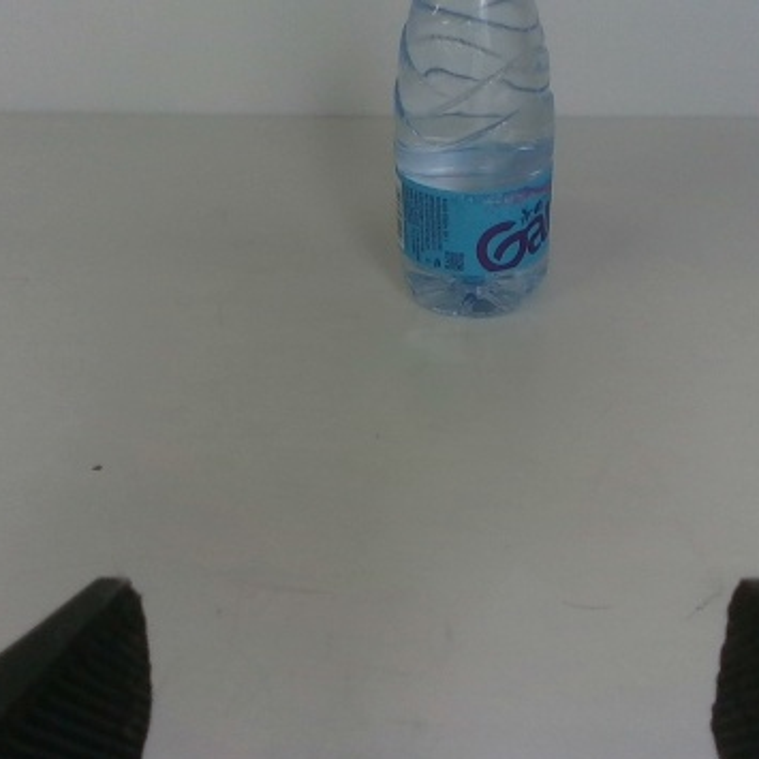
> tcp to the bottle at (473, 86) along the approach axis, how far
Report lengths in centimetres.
roughly 29.2 centimetres
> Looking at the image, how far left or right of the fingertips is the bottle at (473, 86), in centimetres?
2.6 centimetres to the right
